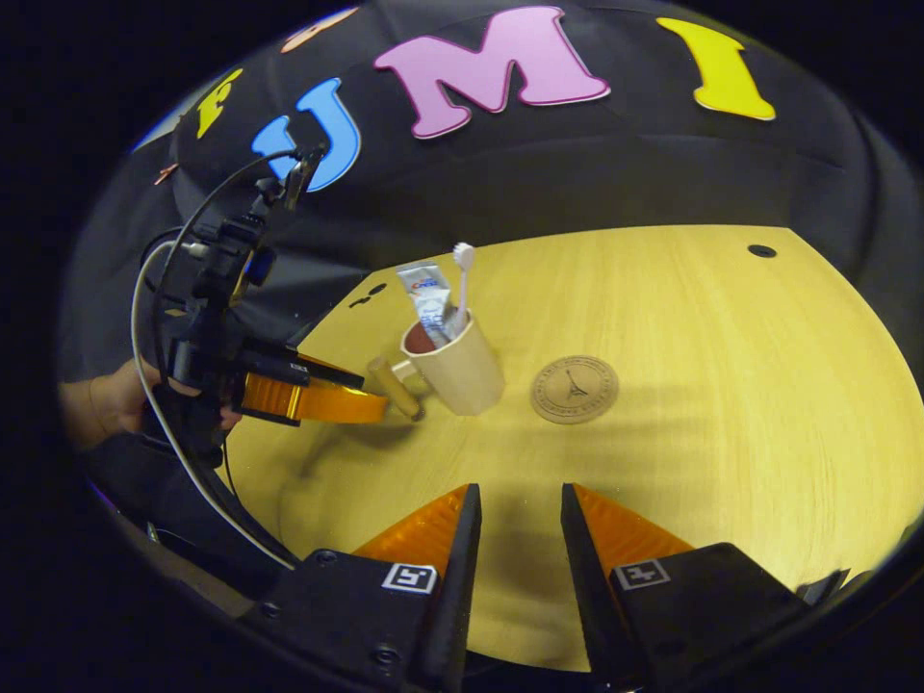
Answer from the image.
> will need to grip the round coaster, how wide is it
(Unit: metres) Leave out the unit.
0.085
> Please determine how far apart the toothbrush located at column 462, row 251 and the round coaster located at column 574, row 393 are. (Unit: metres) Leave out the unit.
0.176
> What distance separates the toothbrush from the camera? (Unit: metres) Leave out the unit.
0.223
